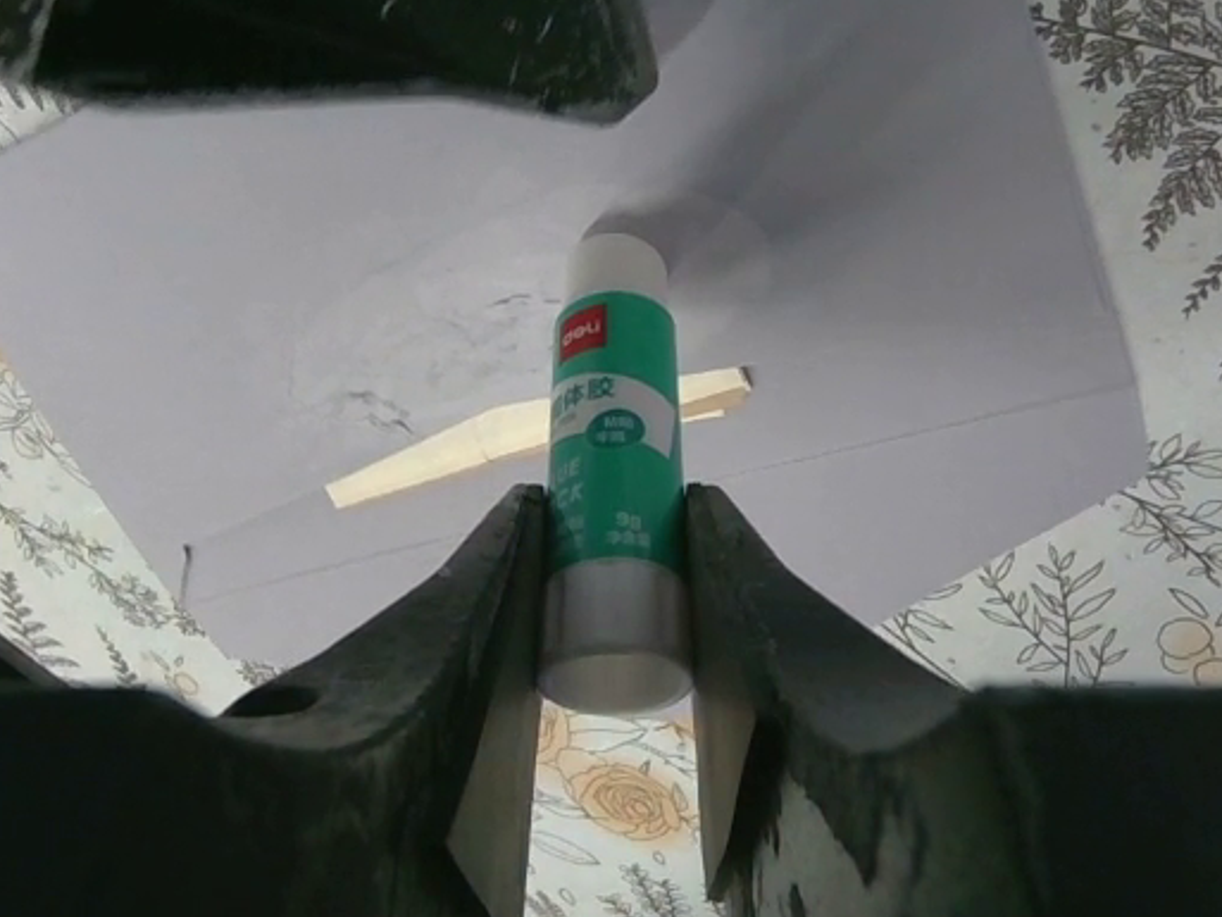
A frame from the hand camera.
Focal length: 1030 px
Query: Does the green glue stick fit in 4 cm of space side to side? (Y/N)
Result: Y
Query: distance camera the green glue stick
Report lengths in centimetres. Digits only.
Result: 12.4
